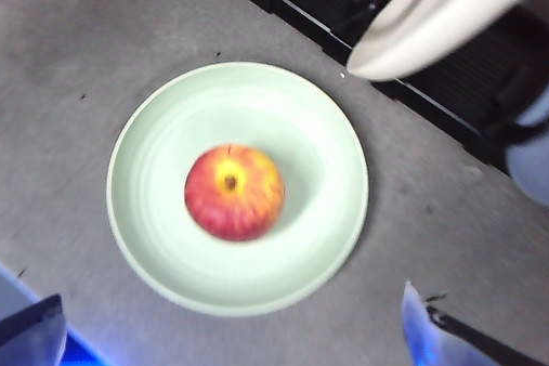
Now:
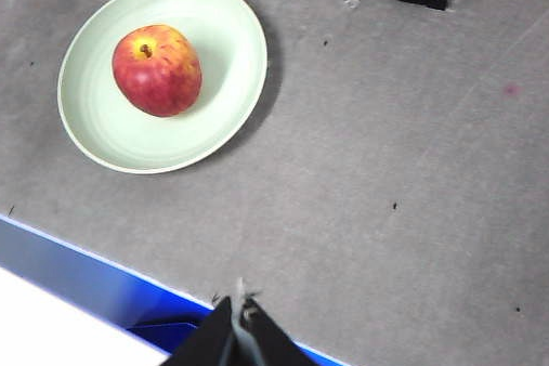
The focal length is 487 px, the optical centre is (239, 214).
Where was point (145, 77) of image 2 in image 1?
[223, 220]
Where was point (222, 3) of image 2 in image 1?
[329, 119]
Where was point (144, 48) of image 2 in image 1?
[230, 179]
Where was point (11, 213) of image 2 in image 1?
[21, 276]
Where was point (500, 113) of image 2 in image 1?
out of view
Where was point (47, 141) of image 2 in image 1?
[79, 204]
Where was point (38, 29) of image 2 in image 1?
[100, 53]
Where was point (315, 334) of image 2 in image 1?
out of view
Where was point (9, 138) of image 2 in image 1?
[35, 183]
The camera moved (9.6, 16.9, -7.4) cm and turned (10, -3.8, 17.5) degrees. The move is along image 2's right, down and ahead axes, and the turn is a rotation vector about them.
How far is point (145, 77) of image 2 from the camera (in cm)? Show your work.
Same point in image 1: (223, 220)
Lens distortion: small
Without the rotation = (223, 220) rotated by (-10, 3.8, -17.5) degrees = (271, 304)
Disparity in y = 304 - 77 = 227 px
Pixels from centre = 304 - 214 = 90 px
Depth = (focal length * move down - pixels from centre * move ahead) / disparity = (487 * 16.9 - 90 * (-7.4)) / 227 = (8230.3 - (-666)) / 227 = 8896.3 / 227 = 39.2 cm
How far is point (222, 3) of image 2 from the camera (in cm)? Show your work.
Same point in image 1: (329, 119)
Lens distortion: small
Without the rotation = (329, 119) rotated by (-10, 3.8, -17.5) degrees = (340, 176)
Disparity in y = 176 - 3 = 173 px
Pixels from centre = 176 - 214 = -38 px
Depth = (focal length * move down - pixels from centre * move ahead) / disparity = (487 * 16.9 - (-38) * (-7.4)) / 173 = (8230.3 - 281.2) / 173 = 7949.1 / 173 = 45.9 cm
